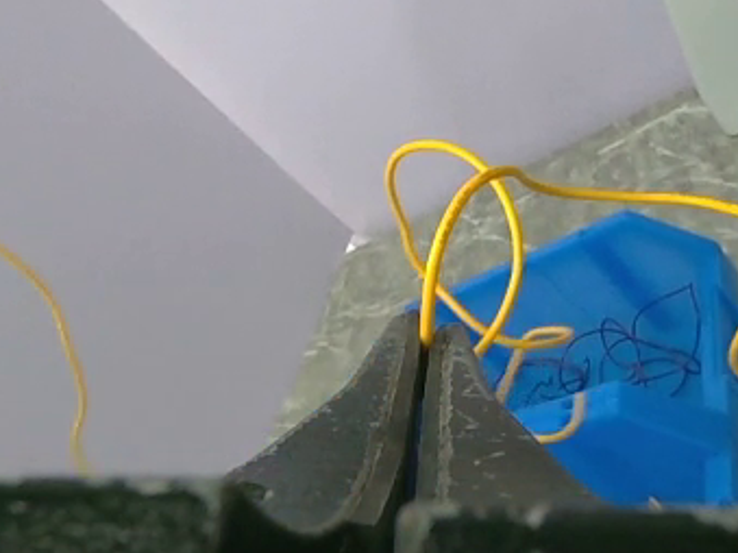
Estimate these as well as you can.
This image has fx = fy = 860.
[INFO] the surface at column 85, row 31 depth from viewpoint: 94.7 centimeters.
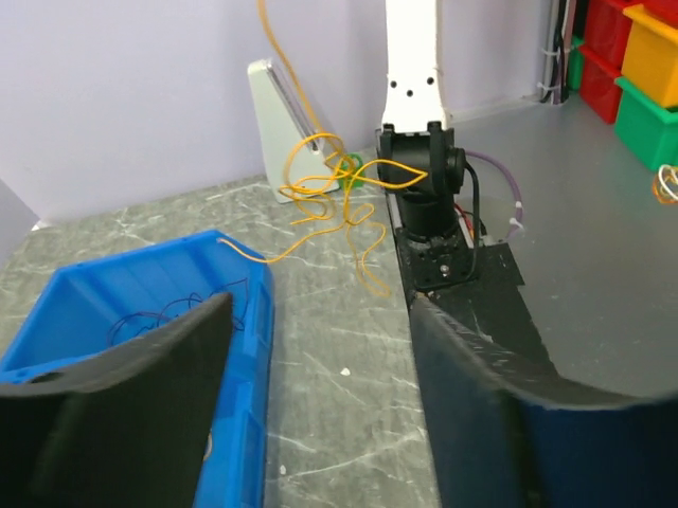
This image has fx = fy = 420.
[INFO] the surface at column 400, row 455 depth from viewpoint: 35.1 centimeters.
